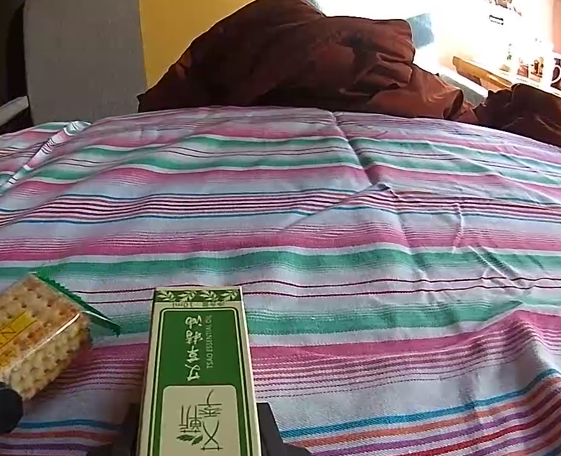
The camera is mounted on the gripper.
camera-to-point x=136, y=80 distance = 0.930 m
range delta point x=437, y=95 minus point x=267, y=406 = 0.358 m
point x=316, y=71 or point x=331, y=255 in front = point x=331, y=255
